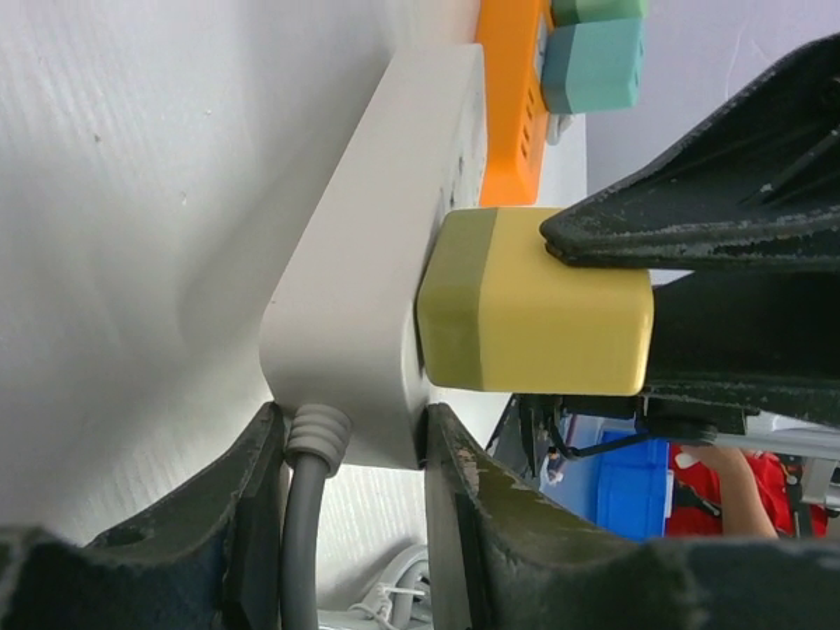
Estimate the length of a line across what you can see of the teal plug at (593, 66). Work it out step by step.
Actual span ≈ 4.7 cm
Edge pixels: (543, 66), (641, 66)
Span in pixels = 641 - 543 = 98 px
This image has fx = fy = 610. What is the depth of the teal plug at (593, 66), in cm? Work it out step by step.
Distance from the camera = focal length × actual span / span in pixels = 610 × 4.7 / 98 = 29.3 cm
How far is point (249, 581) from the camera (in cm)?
8.4
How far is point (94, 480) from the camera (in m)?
0.125
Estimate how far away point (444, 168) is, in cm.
15.2
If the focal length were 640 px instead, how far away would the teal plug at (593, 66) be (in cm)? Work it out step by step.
Distance from the camera = focal length × actual span / span in pixels = 640 × 4.7 / 98 = 30.7 cm
